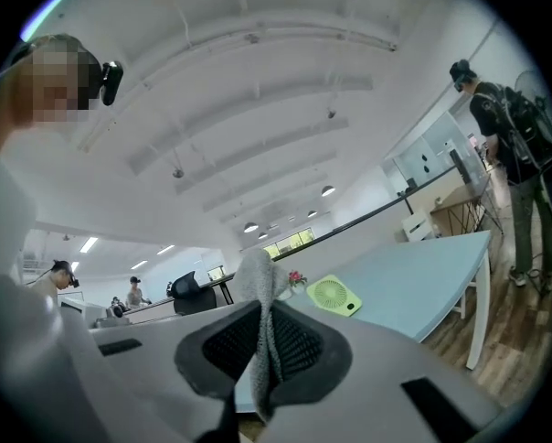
Find the distance between the grey cloth located at (x=256, y=271) and the camera. [metres]
0.11
I'd like to know how much farther the spot at (x=213, y=134) is than the spot at (x=311, y=264) from where the camera is. [metres]
1.51
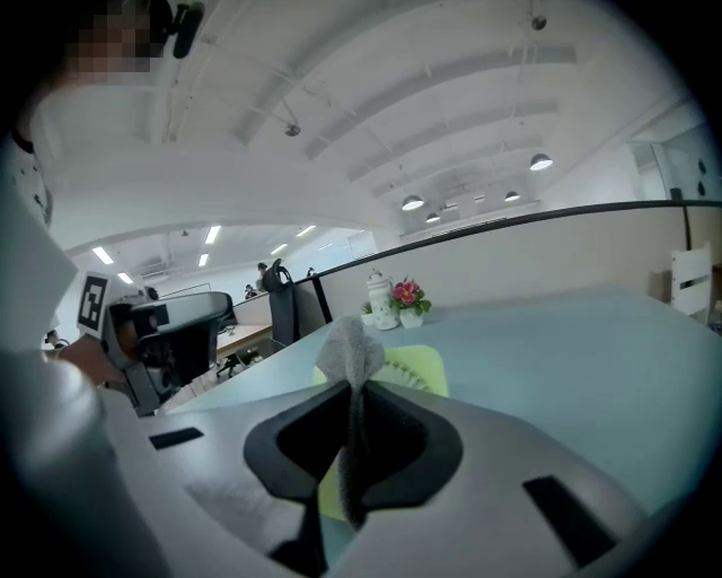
Find the distance between the green placemat located at (x=419, y=368) and the camera. [metres]
0.14
I'd like to know how much farther the spot at (x=334, y=257) is than the grey cloth located at (x=349, y=350) from where the camera is. [metres]
5.70
